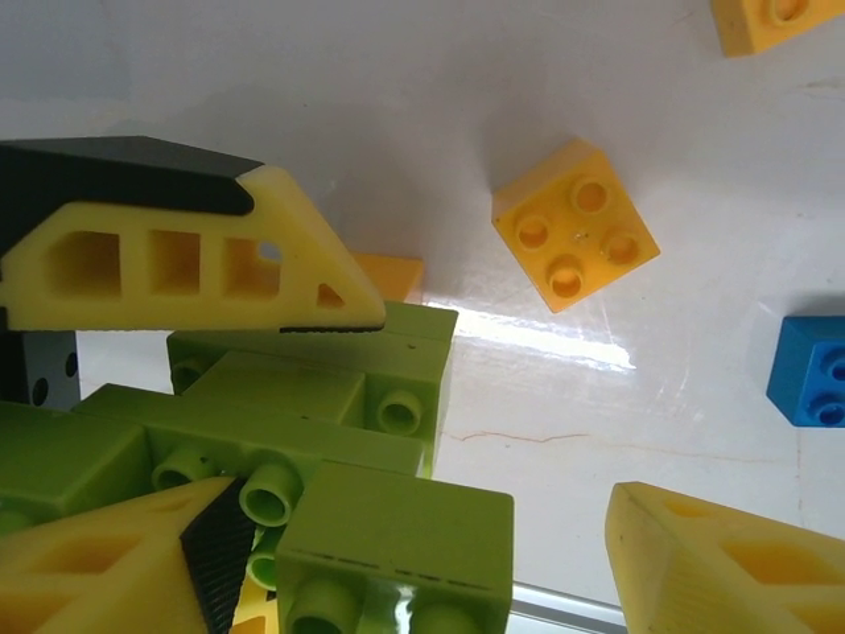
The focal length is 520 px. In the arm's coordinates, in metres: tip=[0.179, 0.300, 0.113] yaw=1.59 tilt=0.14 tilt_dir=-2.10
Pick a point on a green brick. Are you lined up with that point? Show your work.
Green brick: pixel (396, 542)
Spot straight below the gripper: (427, 502)
Offset right in the image: about -0.002 m
Offset up in the image: about 0.010 m, after correcting for the viewing angle (in raw pixels, the point is below the landing spot)
Image right, in the arm's axes = (cos(yaw), sin(yaw)) = (cos(1.59), sin(1.59)) = (-0.019, 1.000)
Image up, in the arm's axes = (-sin(yaw), cos(yaw)) = (-1.000, -0.019)
Move = offset right * image right + offset up * image up = -0.002 * (-0.019, 1.000) + 0.010 * (-1.000, -0.019) = (-0.010, -0.002) m
Target = tip + move = (0.179, 0.300) + (-0.010, -0.002) = (0.169, 0.298) m
Distance to move = sqrt((-0.010)^2 + (-0.002)^2) = 0.010 m
Lined up (within 0.02 m)? 0.010 < 0.02, so yes
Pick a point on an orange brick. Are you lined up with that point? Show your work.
Orange brick: pixel (577, 223)
Spot straight below the gripper: (427, 502)
Offset right in the image: about 0.032 m
Offset up in the image: about 0.038 m
Image right, in the arm's axes = (cos(yaw), sin(yaw)) = (cos(1.59), sin(1.59)) = (-0.019, 1.000)
Image up, in the arm's axes = (-sin(yaw), cos(yaw)) = (-1.000, -0.019)
Move = offset right * image right + offset up * image up = 0.032 * (-0.019, 1.000) + 0.038 * (-1.000, -0.019) = (-0.039, 0.031) m
Target = tip + move = (0.179, 0.300) + (-0.039, 0.031) = (0.140, 0.331) m
Distance to move = sqrt((-0.039)^2 + 0.031^2) = 0.050 m
Lined up (within 0.02 m)? 0.050 >= 0.02, so no
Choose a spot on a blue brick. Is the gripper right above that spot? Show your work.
Blue brick: pixel (808, 370)
Spot straight below the gripper: (427, 502)
Offset right in the image: about 0.110 m
Offset up in the image: about -0.009 m, after correcting for the viewing angle (in raw pixels, the point is above the landing spot)
Image right, in the arm's axes = (cos(yaw), sin(yaw)) = (cos(1.59), sin(1.59)) = (-0.019, 1.000)
Image up, in the arm's axes = (-sin(yaw), cos(yaw)) = (-1.000, -0.019)
Move = offset right * image right + offset up * image up = 0.110 * (-0.019, 1.000) + (-0.009) * (-1.000, -0.019) = (0.007, 0.110) m
Target = tip + move = (0.179, 0.300) + (0.007, 0.110) = (0.186, 0.410) m
Distance to move = sqrt(0.007^2 + 0.110^2) = 0.110 m
Lined up (within 0.02 m)? 0.110 >= 0.02, so no
